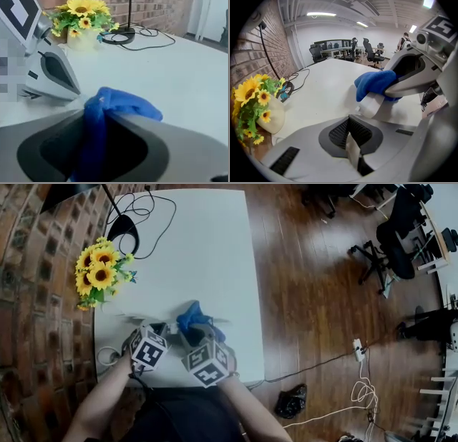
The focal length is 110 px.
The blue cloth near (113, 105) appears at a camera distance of 5 inches.
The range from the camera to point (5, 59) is 2 inches.
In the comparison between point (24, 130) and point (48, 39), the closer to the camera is point (24, 130).
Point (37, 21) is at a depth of 3 inches.
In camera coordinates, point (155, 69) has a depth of 12 inches.
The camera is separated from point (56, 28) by 11 inches.
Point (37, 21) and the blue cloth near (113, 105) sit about 4 inches from each other.
